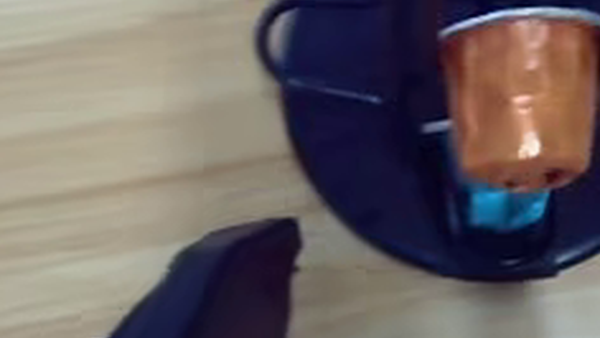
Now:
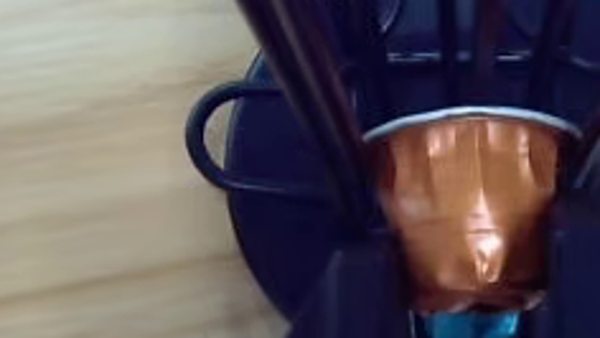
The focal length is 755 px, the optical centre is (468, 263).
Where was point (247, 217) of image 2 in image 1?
[303, 120]
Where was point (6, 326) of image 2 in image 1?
[83, 216]
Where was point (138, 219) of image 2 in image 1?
[201, 123]
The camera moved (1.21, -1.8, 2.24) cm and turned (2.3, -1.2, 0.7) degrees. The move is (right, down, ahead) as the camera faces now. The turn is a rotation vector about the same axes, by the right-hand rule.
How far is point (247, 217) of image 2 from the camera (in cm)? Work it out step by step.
Match in image 1: (303, 120)
Lens distortion: small
Corrected for the turn = (303, 120) rotated by (-2.3, 1.2, -0.7) degrees = (319, 154)
Shift in x = 319 - 247 = 72 px
Pixels from centre = 319 - 468 = -149 px
Depth = (focal length * move right - pixels from centre * move ahead) / shift = (755 * 1.21 - (-149) * 2.24) / 72 = (913.55 - (-333.76)) / 72 = 1247.31 / 72 = 17.3 cm
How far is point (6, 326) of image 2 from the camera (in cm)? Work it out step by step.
Match in image 1: (83, 216)
Lens distortion: small
Corrected for the turn = (83, 216) rotated by (-2.3, 1.2, -0.7) degrees = (103, 251)
Shift in x = 103 - 6 = 97 px
Pixels from centre = 103 - 468 = -365 px
Depth = (focal length * move right - pixels from centre * move ahead) / shift = (755 * 1.21 - (-365) * 2.24) / 97 = (913.55 - (-817.6)) / 97 = 1731.15 / 97 = 17.8 cm
